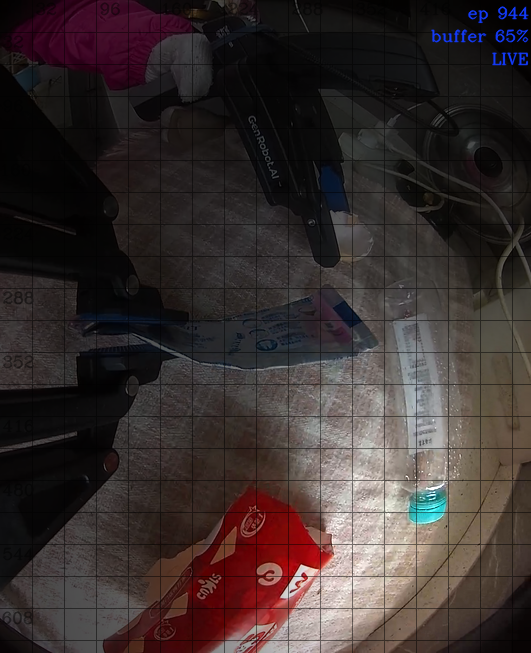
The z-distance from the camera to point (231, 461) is 12.9 cm.
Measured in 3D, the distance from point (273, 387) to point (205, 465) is 6.2 cm.
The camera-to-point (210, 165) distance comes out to 20.3 cm.
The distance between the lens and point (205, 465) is 12.4 cm.
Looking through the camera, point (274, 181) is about 10.6 cm away.
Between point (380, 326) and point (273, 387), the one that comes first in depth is point (273, 387).
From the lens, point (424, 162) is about 23.1 cm away.
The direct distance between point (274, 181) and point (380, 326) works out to 14.6 cm.
